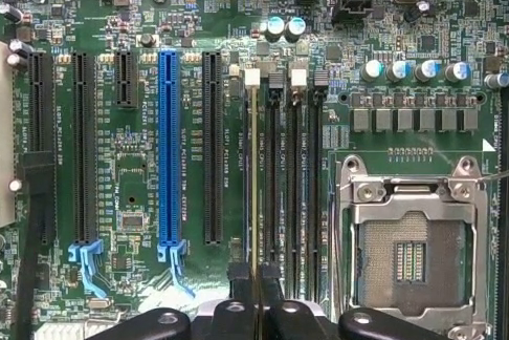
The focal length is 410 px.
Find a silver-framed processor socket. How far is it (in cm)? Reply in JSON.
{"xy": [413, 253], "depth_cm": 19.9}
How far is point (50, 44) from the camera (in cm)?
19.9
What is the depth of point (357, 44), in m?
0.198
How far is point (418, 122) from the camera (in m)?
0.195
